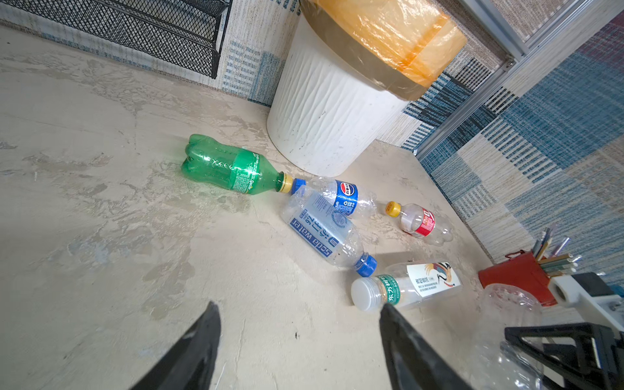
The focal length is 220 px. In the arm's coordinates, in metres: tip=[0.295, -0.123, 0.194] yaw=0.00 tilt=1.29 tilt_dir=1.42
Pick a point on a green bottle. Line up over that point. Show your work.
Green bottle: at (229, 166)
Spot straight below the gripper: (212, 375)
Error right in the image ≈ -0.042 m (as if seen from straight overhead; perspective puts the point's pixel right of the landing spot)
Error up in the image ≈ 0.203 m
Image right, in the arm's axes = (cos(yaw), sin(yaw)) = (cos(0.00), sin(0.00)) = (1.000, 0.000)
Image up, in the arm's axes = (-sin(yaw), cos(yaw)) = (0.000, 1.000)
Move = error right × image right + error up × image up = -0.042 × (1.000, 0.000) + 0.203 × (0.000, 1.000) = (-0.042, 0.203) m
New position = tip + move = (0.295, -0.123) + (-0.042, 0.203) = (0.253, 0.080) m
Length of the move = √((-0.042)² + 0.203²) = 0.207 m
Lined up already (within 0.02 m)? 0.207 ≥ 0.02, so no
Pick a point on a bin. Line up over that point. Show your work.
Bin: at (324, 111)
Spot straight below the gripper: (212, 375)
Error right in the image ≈ 0.072 m
Error up in the image ≈ 0.311 m
Image right, in the arm's axes = (cos(yaw), sin(yaw)) = (cos(0.00), sin(0.00)) = (1.000, 0.000)
Image up, in the arm's axes = (-sin(yaw), cos(yaw)) = (0.000, 1.000)
Move = error right × image right + error up × image up = 0.072 × (1.000, 0.000) + 0.311 × (0.000, 1.000) = (0.072, 0.311) m
New position = tip + move = (0.295, -0.123) + (0.072, 0.311) = (0.367, 0.188) m
Length of the move = √(0.072² + 0.311²) = 0.319 m
Lined up already (within 0.02 m)? 0.319 ≥ 0.02, so no
